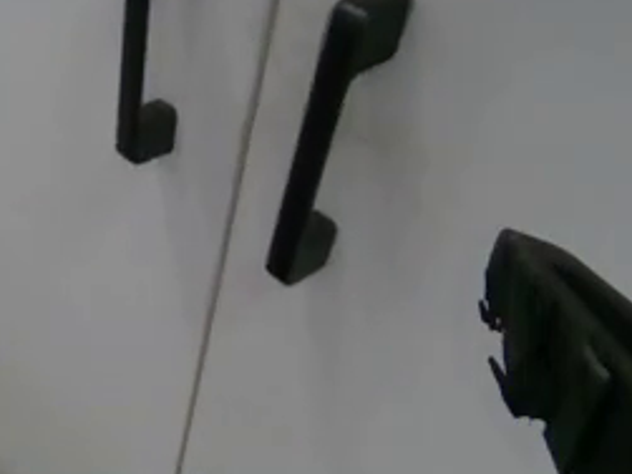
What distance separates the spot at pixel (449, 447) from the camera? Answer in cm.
27.3cm.
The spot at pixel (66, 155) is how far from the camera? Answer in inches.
14.7in.
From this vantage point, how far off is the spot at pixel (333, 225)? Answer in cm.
27.5cm.
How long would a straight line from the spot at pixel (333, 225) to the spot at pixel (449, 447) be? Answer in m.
0.079m.
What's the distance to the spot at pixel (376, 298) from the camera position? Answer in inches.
10.7in.
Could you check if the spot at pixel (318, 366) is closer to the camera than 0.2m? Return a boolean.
False
